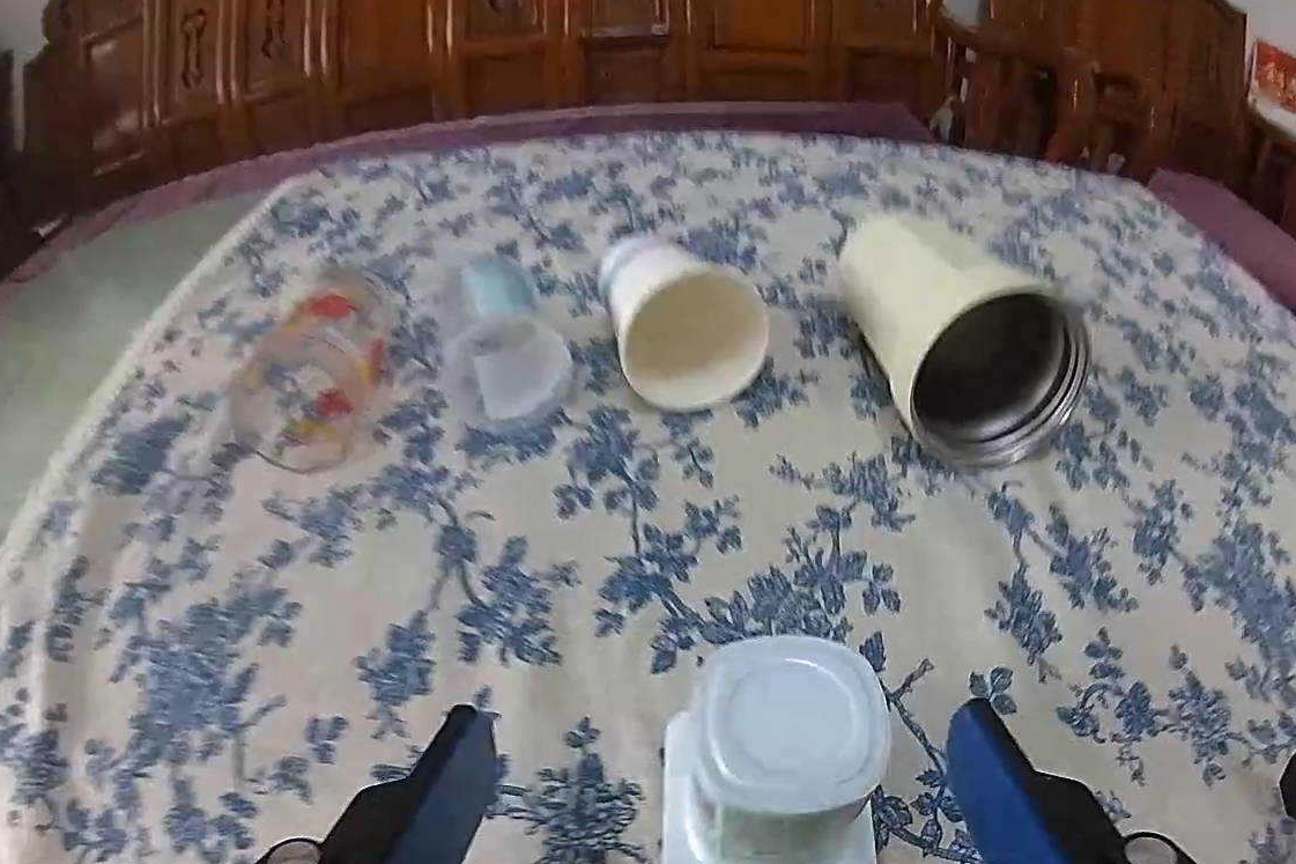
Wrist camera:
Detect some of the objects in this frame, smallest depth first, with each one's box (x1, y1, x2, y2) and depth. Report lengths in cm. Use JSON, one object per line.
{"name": "white paper cup", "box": [599, 238, 769, 411], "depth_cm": 31.3}
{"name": "clear plastic cup", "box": [229, 268, 397, 472], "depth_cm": 32.6}

